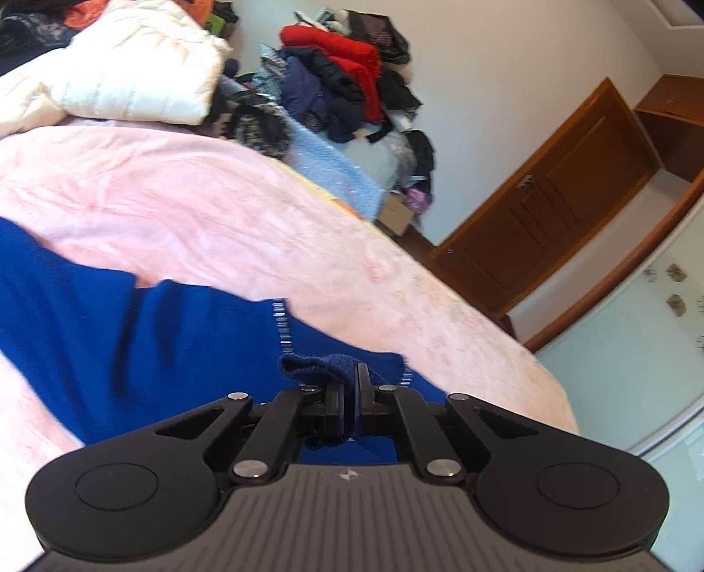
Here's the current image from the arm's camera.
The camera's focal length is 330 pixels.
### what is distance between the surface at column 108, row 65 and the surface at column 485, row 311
267.5 cm.

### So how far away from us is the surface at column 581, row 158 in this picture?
176.9 cm.

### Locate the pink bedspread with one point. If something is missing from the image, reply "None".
column 219, row 211

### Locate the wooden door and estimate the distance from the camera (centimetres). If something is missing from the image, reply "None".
column 549, row 211, 202.6 cm

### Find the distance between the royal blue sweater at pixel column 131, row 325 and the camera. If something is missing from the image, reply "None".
22.1 cm.

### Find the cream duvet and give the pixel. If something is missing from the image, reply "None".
column 131, row 74

